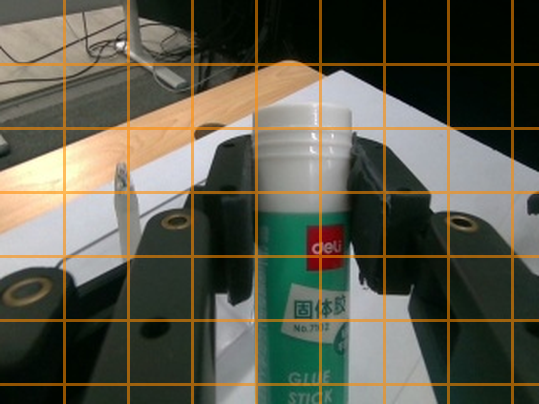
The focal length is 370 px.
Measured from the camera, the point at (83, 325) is 0.07m away.
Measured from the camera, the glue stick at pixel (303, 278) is 0.09m away.
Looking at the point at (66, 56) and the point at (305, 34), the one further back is the point at (66, 56).
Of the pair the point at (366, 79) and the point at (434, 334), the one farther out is the point at (366, 79).
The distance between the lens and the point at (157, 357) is 0.05m.
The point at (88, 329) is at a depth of 0.07m.
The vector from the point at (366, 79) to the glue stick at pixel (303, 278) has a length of 1.34m.
